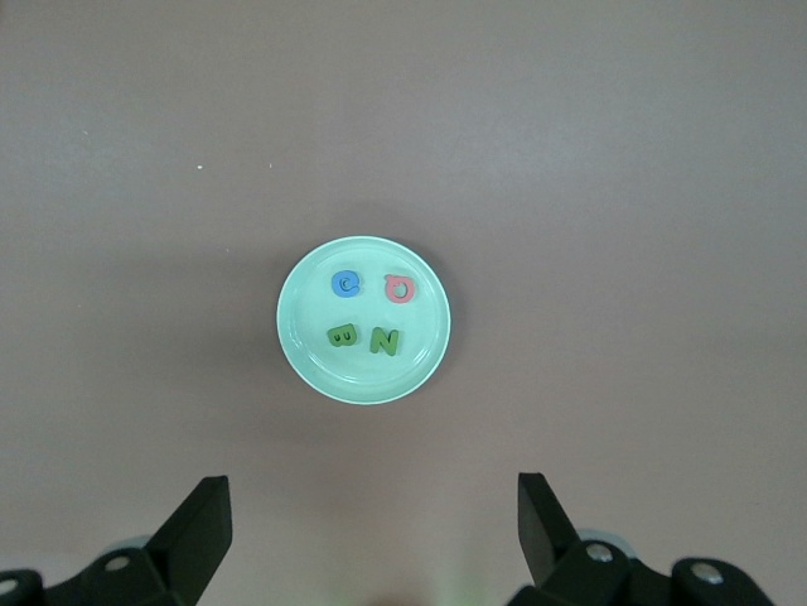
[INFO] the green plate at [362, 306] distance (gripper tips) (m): 0.414
